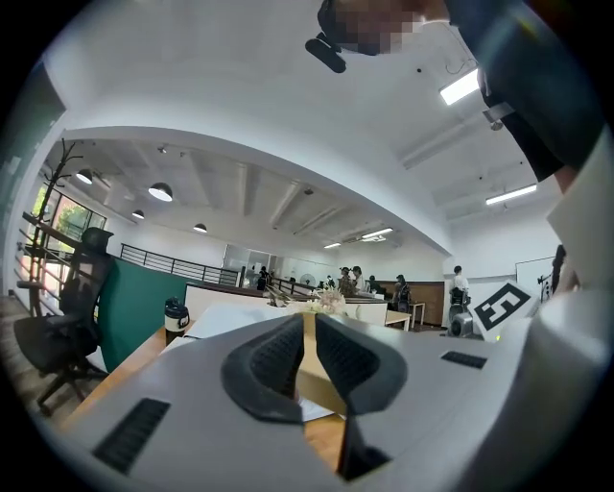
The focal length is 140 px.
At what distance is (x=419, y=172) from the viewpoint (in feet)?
7.699

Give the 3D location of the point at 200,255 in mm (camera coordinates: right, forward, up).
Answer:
(-4153, 4871, -365)

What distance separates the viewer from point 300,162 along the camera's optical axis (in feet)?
4.017

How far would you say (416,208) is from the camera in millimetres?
2186

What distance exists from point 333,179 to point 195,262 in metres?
5.872

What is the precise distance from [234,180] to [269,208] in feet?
5.266

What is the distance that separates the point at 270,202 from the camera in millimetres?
4611

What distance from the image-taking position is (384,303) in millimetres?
1333

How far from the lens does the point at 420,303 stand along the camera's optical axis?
3772 millimetres

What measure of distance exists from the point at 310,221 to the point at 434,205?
12.609 feet

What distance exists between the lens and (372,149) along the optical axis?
6.142ft

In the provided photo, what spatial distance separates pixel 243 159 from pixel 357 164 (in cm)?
130.7

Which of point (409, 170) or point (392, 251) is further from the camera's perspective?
point (392, 251)

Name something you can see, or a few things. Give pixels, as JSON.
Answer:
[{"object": "black mug", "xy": [175, 316]}, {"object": "container", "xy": [314, 376]}]

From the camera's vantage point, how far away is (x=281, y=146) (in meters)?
1.175

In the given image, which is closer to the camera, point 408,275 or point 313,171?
point 313,171

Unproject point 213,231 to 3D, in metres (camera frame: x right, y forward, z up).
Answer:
(-3.676, 5.036, 0.568)

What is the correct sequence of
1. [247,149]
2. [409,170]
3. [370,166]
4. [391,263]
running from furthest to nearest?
[391,263], [409,170], [370,166], [247,149]
